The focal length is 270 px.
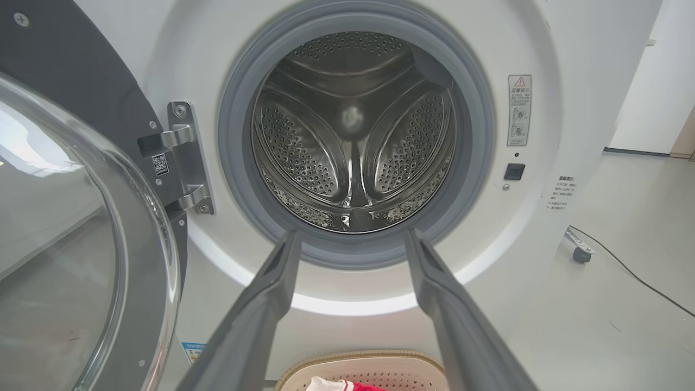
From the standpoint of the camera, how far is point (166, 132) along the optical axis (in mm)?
251

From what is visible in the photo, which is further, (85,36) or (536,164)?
(536,164)

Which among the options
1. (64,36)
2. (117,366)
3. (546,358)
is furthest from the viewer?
(546,358)

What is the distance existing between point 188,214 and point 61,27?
0.219 meters

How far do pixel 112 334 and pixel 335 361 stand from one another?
27.0cm

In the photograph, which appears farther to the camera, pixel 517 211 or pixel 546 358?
pixel 546 358

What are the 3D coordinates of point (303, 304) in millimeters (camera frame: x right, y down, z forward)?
(-57, 149, 346)

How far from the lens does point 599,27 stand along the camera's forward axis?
0.221 meters

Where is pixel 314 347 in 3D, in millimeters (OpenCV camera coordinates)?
(-45, 217, 366)

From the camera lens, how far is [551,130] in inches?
10.63

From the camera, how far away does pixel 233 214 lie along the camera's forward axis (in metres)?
0.329

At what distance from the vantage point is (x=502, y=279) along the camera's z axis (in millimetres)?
330

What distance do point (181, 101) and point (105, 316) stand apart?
20.5 cm

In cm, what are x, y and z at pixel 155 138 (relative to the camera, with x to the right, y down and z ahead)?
(-17.5, -4.7, 23.9)

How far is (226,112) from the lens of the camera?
276mm

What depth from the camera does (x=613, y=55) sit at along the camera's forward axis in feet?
0.763

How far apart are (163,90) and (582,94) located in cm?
40.6

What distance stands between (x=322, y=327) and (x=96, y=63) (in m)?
0.349

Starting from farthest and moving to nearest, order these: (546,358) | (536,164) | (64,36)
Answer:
(546,358) > (536,164) > (64,36)

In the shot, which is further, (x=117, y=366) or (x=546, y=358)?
(x=546, y=358)

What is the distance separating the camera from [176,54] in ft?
0.787

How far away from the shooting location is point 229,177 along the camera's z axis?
0.308 meters

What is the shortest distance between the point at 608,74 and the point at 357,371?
46.4 cm
